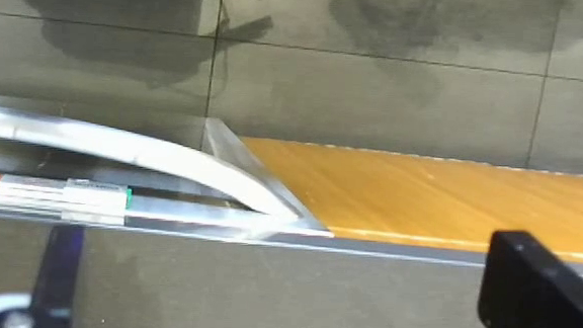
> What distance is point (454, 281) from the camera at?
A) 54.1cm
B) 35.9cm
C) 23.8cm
A) 54.1cm
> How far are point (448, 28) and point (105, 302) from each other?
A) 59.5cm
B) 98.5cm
B) 98.5cm
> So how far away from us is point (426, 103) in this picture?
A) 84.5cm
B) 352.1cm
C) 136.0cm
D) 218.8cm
C) 136.0cm
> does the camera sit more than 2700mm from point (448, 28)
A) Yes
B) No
B) No
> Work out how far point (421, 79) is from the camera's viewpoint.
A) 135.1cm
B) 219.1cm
A) 135.1cm
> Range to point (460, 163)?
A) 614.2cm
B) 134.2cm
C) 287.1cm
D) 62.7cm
B) 134.2cm
